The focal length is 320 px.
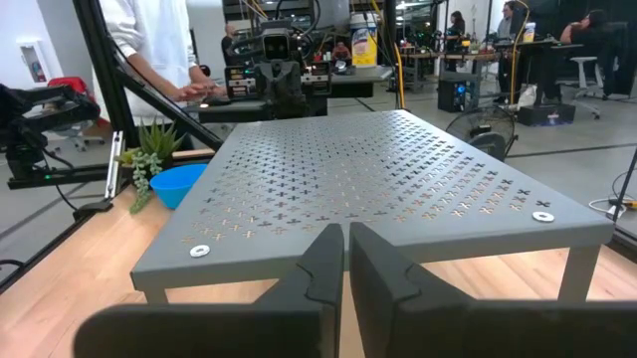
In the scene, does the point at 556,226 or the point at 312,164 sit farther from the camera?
the point at 312,164

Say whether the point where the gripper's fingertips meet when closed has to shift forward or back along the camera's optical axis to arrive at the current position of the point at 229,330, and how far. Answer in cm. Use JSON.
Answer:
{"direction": "back", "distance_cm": 7.4}

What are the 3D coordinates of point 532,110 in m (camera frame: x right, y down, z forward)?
(2.707, -0.902, 4.009)

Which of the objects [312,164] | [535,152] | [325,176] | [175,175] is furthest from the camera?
[535,152]

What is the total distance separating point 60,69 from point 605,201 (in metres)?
5.804

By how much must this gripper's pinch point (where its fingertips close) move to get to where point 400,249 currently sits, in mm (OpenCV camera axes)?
(28, 12, 39)

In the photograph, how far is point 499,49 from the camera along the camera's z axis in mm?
4288

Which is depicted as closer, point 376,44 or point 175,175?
point 175,175

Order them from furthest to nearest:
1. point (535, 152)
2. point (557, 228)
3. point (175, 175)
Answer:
point (535, 152)
point (175, 175)
point (557, 228)

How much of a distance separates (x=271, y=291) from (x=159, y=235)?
13.6cm

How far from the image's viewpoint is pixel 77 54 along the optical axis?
4.164m

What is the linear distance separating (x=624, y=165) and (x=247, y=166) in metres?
3.601

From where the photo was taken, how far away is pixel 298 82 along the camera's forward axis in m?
0.533

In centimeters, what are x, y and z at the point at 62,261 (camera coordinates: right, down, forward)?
(-34.8, 10.7, 43.7)

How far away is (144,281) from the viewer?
0.146 meters

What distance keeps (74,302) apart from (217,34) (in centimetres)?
513.8

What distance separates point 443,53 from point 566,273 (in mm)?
5396

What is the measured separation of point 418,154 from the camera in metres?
0.264

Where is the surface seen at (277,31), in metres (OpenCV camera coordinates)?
(-0.068, -0.260, 0.551)

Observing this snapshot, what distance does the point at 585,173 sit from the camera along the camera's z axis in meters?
2.625

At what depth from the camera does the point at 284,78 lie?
0.506 meters

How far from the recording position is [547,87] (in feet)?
13.389

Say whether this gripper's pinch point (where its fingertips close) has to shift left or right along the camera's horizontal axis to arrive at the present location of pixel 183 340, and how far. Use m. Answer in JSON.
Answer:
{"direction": "left", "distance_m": 0.025}

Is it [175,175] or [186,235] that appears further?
[175,175]

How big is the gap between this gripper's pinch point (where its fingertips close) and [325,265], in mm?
37

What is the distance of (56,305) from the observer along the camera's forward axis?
13.89 inches

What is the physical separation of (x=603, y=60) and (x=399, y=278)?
569.6 centimetres
